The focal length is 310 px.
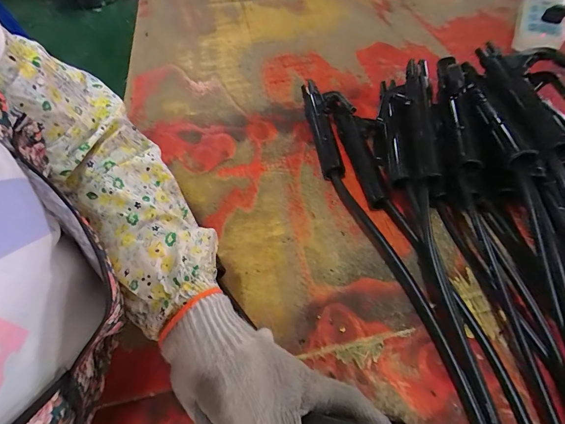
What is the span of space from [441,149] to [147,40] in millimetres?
613

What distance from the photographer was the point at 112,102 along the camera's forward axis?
0.275 meters

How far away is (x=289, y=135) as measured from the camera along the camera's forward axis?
1.556ft

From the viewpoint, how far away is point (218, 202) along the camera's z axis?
0.404m

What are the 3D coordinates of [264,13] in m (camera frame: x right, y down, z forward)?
(-0.040, -0.432, 0.675)

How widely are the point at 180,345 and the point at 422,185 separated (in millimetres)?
287

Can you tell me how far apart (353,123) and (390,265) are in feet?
0.692

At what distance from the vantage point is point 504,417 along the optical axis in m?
0.271

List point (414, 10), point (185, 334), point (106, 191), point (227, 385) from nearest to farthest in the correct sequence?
point (227, 385) < point (185, 334) < point (106, 191) < point (414, 10)

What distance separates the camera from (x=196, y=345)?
194 millimetres

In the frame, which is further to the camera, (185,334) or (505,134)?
(505,134)

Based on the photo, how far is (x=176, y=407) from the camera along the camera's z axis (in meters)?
0.279

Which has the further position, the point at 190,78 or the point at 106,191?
the point at 190,78

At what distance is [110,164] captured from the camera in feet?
0.843

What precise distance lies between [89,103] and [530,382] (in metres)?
0.467

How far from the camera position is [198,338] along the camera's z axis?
7.72 inches

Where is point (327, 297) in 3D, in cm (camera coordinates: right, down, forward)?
(4.8, 9.1, 33.1)

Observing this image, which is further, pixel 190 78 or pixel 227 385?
pixel 190 78

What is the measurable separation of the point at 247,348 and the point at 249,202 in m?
0.234

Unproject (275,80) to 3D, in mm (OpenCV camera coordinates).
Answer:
(-13, -236, 554)

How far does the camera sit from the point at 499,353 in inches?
11.67

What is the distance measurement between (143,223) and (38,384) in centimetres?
11.5

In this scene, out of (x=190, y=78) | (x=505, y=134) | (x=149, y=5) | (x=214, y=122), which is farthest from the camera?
(x=149, y=5)
